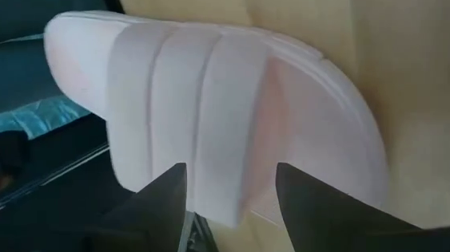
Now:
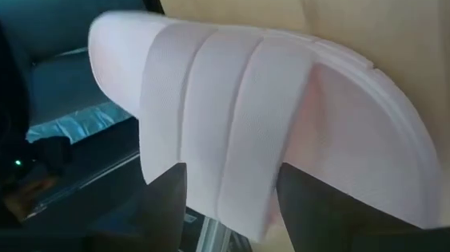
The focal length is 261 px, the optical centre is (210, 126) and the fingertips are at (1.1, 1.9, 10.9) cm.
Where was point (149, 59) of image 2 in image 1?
[111, 62]
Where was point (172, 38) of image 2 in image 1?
[132, 40]
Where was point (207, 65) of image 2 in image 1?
[169, 66]
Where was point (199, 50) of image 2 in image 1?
[160, 51]
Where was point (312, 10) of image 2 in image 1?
[253, 7]
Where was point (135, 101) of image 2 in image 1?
[100, 104]
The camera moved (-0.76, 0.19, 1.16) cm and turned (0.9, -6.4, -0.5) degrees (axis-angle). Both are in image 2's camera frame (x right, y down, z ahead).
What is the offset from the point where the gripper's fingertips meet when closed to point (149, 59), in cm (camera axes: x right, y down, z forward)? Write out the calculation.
In image 1: (111, 62)
Lens distortion: small
Without the rotation = (111, 62) rotated by (-0.9, 6.4, 0.5) degrees = (144, 68)
Shift in y = 68 - 59 = 9 px, too small to triangulate
Depth by eye ≈ 12.4 cm
Right of the camera = (x - centre x) × depth / focal length = (149 - 210) × 12.4 / 261 = -2.9 cm
Down from the camera = (y - centre y) × depth / focal length = (59 - 126) × 12.4 / 261 = -3.2 cm
From the fingertips = (right, down, depth) - fingertips = (-2.9, -3.2, 12.4) - (1.1, 1.9, 10.9) = (-4.0, -5.1, 1.5) cm
If I closed now, would that point be between the fingertips? no
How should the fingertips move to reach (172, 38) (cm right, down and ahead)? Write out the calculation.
In image 1: (132, 40)
Lens distortion: small
Without the rotation = (132, 40) rotated by (-0.9, 6.4, 0.5) degrees = (164, 46)
Shift in x = 164 - 172 = -8 px, too small to triangulate
Depth by eye ≈ 12.0 cm
Right of the camera = (x - centre x) × depth / focal length = (172 - 210) × 12.0 / 261 = -1.7 cm
Down from the camera = (y - centre y) × depth / focal length = (38 - 126) × 12.0 / 261 = -4.0 cm
From the fingertips = (right, down, depth) - fingertips = (-1.7, -4.0, 12.0) - (1.1, 1.9, 10.9) = (-2.8, -5.9, 1.1) cm
If I closed now, would that point be between the fingertips? no
